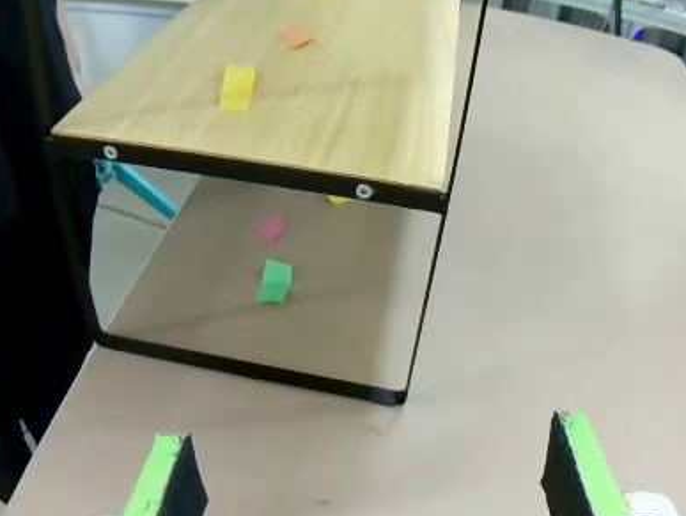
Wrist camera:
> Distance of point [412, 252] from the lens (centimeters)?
50.3 centimeters
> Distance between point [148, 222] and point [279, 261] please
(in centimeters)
145.9 centimeters
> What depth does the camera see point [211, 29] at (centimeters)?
40.6 centimeters
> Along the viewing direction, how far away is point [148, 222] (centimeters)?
182.3 centimeters
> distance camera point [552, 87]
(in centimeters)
76.8 centimeters
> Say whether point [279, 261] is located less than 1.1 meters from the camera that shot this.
yes
